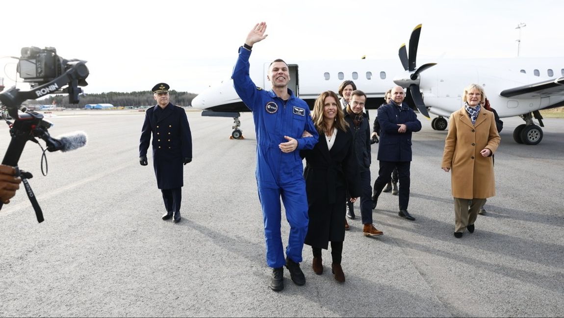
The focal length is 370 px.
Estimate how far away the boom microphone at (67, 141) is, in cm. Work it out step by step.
Edge pixels: (53, 143), (87, 135)
Real size parallel to the image plane ≈ 21.1 cm
Size in the image = √((87 − 53)² + (143 − 135)²) = 35 px
Distance from the camera = focal length × real size ÷ size in the image = 370 × 21.1 ÷ 35 = 223.1 cm
